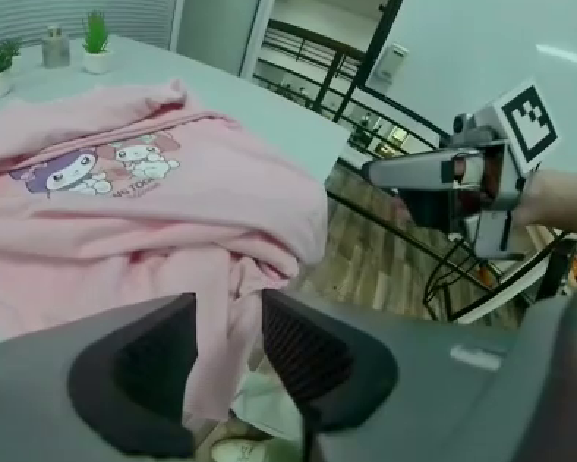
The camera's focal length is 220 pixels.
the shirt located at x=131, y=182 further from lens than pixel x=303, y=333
yep
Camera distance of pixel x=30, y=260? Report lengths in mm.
91 mm
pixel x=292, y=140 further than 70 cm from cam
nope
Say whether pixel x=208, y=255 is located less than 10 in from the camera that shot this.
yep
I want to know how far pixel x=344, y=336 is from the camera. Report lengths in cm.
7.9 cm
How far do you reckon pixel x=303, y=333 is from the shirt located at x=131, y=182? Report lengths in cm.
18.8 cm
